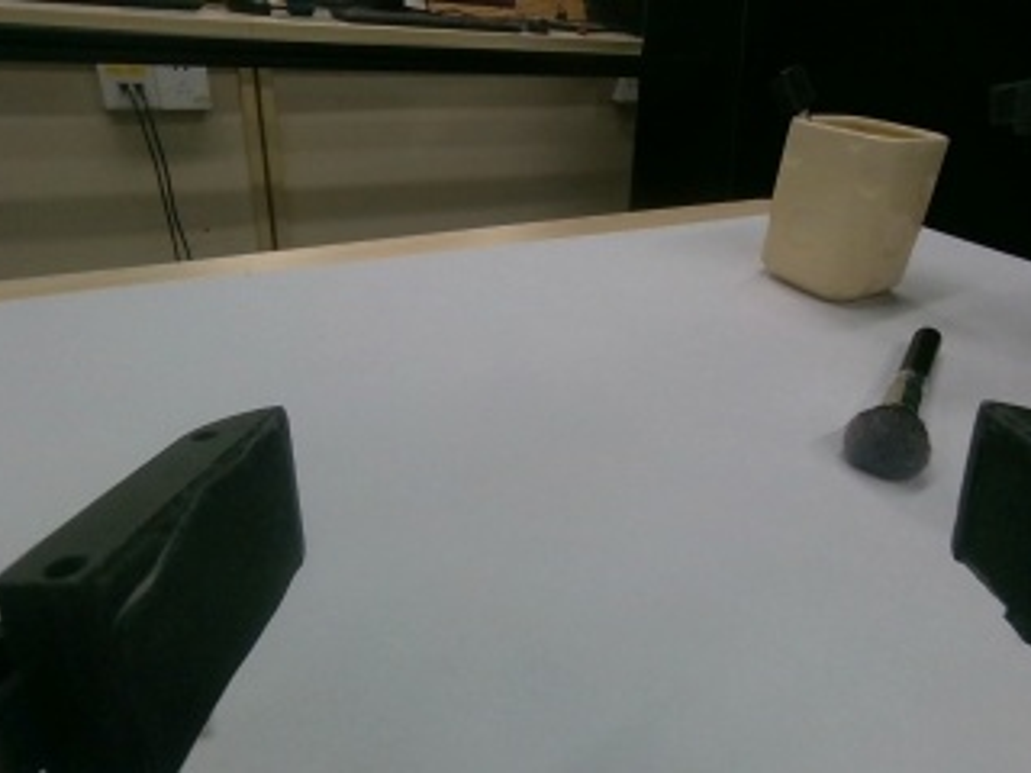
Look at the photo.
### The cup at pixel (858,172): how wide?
approx. 96 mm

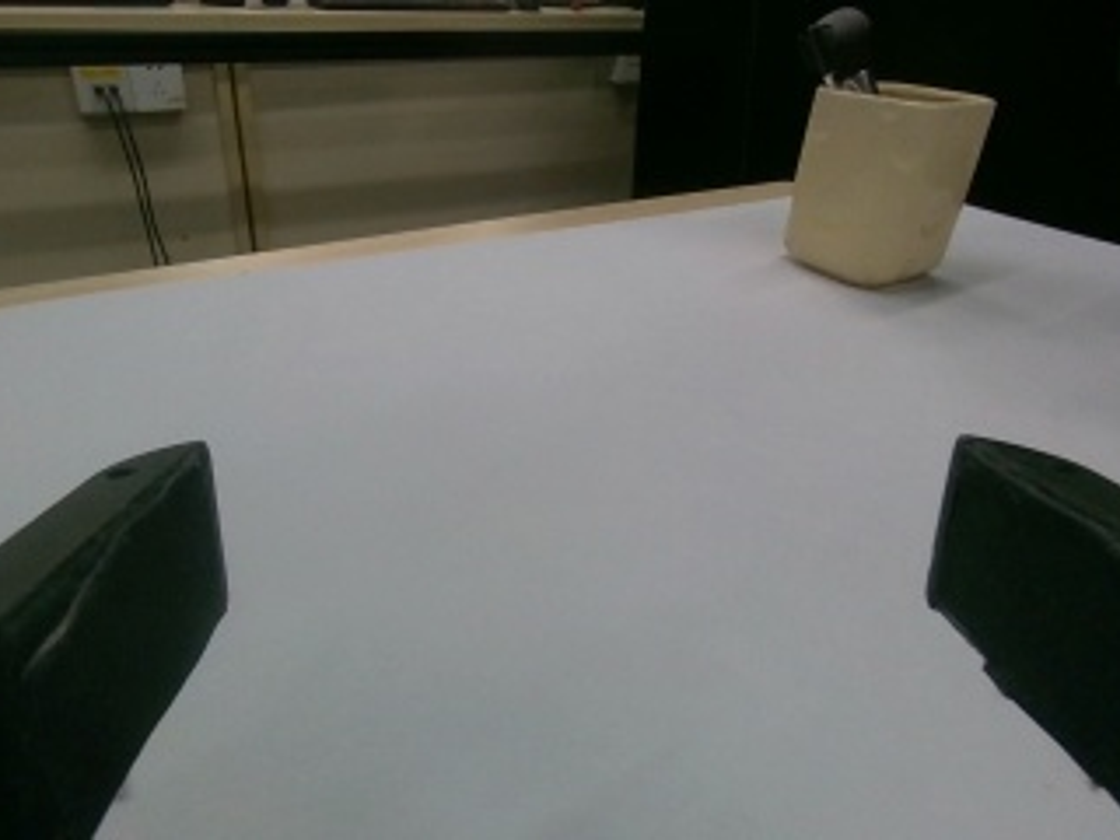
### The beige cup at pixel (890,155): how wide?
approx. 96 mm

